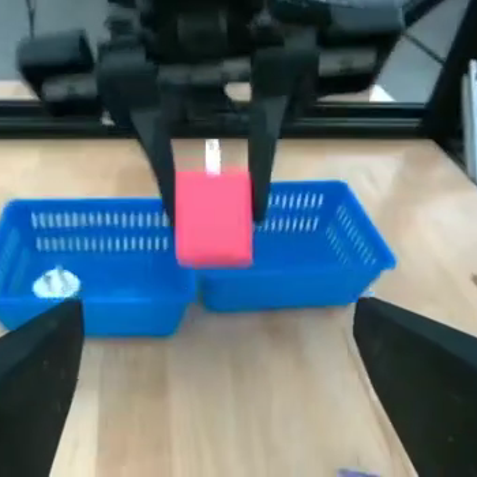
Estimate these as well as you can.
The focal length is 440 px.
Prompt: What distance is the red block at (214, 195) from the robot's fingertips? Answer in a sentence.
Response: Right now, the red block at (214, 195) is 0.086m from the gripper tips.

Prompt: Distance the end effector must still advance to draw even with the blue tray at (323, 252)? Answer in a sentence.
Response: Moving straight along its axis, the tool tip reaches the level of the blue tray at (323, 252) after 0.286m.

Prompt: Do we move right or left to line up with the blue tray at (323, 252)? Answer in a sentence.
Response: Horizontally, the blue tray at (323, 252) is offset from the gripper to the right.

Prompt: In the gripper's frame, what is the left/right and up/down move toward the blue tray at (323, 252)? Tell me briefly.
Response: It's 0.126m right and 0.099m down.

